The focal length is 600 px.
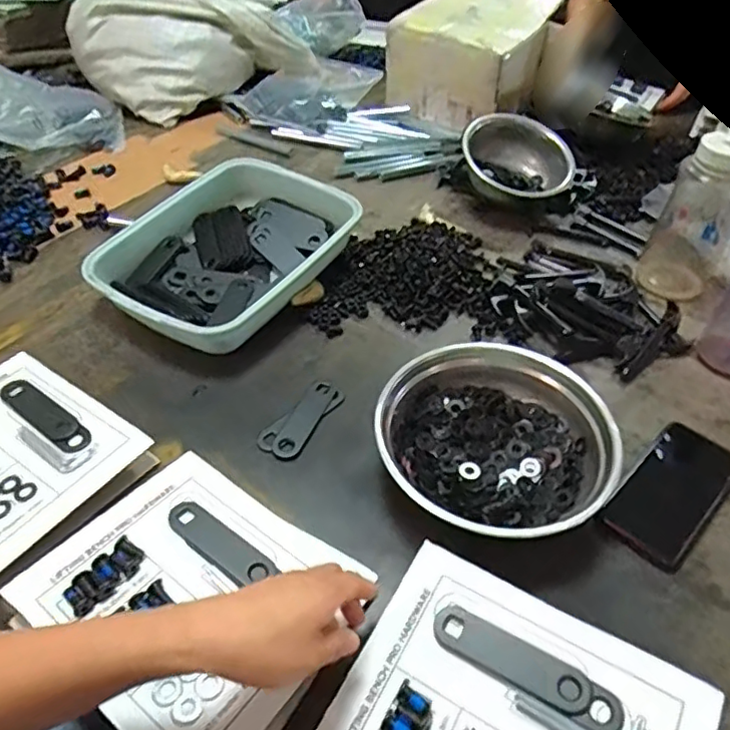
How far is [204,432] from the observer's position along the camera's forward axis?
0.614 metres

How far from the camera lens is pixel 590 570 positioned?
20.52 inches

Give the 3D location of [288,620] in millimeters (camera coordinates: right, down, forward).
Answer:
(-45, 149, 348)

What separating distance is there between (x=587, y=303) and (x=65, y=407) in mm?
590

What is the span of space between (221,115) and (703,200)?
2.841 ft

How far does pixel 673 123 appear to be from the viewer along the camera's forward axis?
1218 mm

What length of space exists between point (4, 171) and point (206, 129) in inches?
14.09

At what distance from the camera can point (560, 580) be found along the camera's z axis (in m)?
0.518

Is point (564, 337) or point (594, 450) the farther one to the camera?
point (564, 337)

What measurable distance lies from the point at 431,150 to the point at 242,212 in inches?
15.97

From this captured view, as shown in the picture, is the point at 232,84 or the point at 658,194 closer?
the point at 658,194

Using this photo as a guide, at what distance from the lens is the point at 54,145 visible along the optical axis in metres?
1.055

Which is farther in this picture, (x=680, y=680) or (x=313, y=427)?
(x=313, y=427)

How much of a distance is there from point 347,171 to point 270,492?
0.653 metres

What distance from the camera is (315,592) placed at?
0.375 m

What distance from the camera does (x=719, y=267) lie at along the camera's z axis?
0.801 meters

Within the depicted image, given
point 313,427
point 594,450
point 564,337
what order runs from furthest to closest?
point 564,337
point 313,427
point 594,450

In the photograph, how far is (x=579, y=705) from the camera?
0.400 metres

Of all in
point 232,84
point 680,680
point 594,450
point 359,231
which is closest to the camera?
point 680,680

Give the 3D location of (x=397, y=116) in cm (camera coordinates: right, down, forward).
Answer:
(6.4, -49.1, 118.0)

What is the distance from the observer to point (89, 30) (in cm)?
113.2

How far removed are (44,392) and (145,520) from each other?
198mm

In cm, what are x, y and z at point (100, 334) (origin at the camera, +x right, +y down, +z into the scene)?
(-31.3, -3.6, 70.8)
